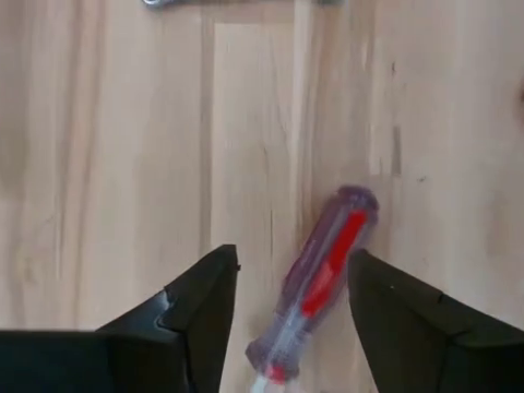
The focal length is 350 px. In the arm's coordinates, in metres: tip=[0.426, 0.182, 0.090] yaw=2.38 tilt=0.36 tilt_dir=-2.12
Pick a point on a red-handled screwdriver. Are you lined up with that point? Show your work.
Red-handled screwdriver: pixel (313, 277)
Going straight down, the gripper lands at: (291, 228)
Offset right in the image ≈ 0.011 m
Offset up in the image ≈ -0.024 m
Image right, in the arm's axes = (cos(yaw), sin(yaw)) = (cos(2.38), sin(2.38)) = (-0.724, 0.690)
Image up, in the arm's axes = (-sin(yaw), cos(yaw)) = (-0.690, -0.724)
Move = offset right × image right + offset up × image up = 0.011 × (-0.724, 0.690) + (-0.024) × (-0.690, -0.724) = (0.009, 0.025) m
New position = tip + move = (0.426, 0.182) + (0.009, 0.025) = (0.435, 0.207) m
Length of the move = √(0.009² + 0.025²) = 0.027 m
Lined up (within 0.02 m)? 0.027 ≥ 0.02, so no
